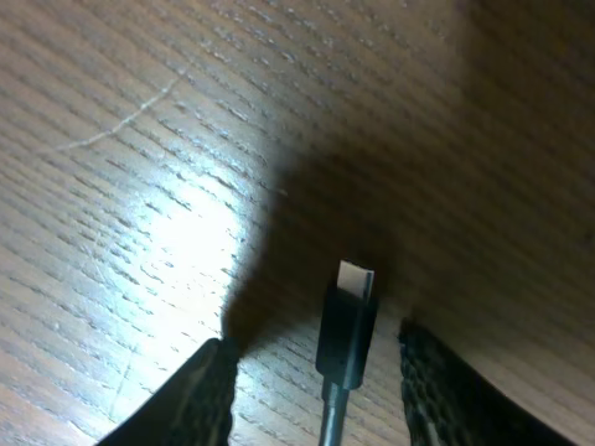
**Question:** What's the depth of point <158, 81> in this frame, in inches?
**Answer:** The camera is 3.2 inches from point <158, 81>.

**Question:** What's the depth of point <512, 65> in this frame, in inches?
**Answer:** The camera is 2.9 inches from point <512, 65>.

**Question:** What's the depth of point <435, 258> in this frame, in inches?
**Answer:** The camera is 3.5 inches from point <435, 258>.

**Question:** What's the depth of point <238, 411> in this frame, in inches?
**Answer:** The camera is 4.2 inches from point <238, 411>.

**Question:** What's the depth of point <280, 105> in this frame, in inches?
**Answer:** The camera is 3.2 inches from point <280, 105>.

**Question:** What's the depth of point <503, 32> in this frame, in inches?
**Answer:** The camera is 2.9 inches from point <503, 32>.

